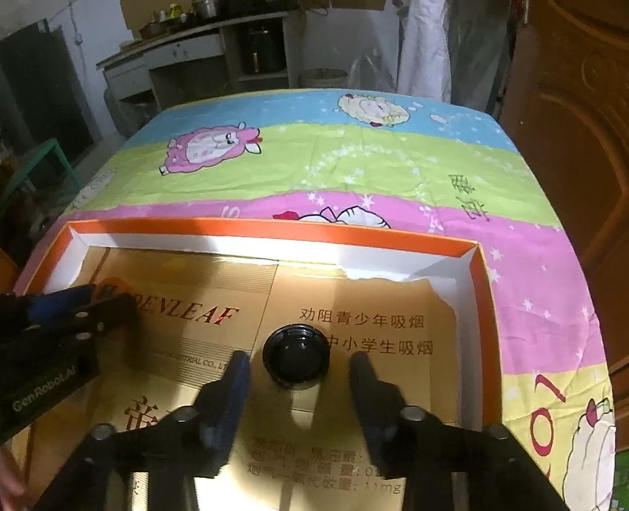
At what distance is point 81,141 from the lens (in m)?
1.853

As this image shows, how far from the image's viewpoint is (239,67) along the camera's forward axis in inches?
52.22

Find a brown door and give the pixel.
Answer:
(613, 150)

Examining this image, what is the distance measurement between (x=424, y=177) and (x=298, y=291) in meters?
0.156

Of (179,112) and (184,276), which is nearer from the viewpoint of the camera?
(184,276)

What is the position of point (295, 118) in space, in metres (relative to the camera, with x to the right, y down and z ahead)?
(-0.020, -0.160, 0.312)

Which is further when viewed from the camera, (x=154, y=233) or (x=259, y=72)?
(x=259, y=72)

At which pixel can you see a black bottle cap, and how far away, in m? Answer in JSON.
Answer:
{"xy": [294, 354], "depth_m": 0.125}

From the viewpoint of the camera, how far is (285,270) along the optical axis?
6.71 inches

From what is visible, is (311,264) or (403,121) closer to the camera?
(311,264)

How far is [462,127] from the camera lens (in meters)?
0.309

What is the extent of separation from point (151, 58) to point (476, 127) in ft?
5.538

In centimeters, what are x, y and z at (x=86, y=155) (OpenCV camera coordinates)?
(-198.5, -95.4, 186.5)

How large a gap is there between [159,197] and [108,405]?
0.186 metres

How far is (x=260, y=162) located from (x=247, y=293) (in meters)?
0.143

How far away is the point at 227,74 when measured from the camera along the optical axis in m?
1.343

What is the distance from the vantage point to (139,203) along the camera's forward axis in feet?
0.770

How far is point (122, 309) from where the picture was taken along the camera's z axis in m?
0.140

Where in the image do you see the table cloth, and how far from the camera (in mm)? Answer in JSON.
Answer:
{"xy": [354, 159], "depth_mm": 250}

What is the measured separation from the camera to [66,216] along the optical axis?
9.48 inches
